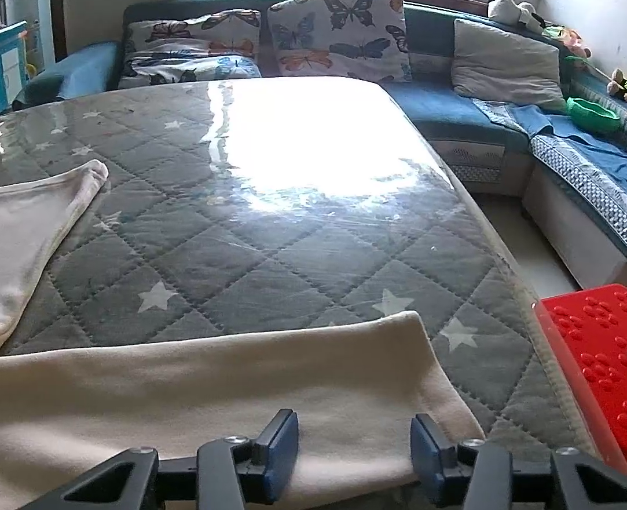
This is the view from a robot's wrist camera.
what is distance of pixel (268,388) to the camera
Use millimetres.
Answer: 185 millimetres
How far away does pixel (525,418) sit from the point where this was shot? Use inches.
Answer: 6.8 inches
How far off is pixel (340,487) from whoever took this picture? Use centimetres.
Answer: 14.5 centimetres
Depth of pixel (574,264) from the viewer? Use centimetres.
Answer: 128.9 centimetres
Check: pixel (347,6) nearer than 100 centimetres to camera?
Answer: No
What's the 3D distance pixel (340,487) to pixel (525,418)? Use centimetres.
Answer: 9.5 centimetres
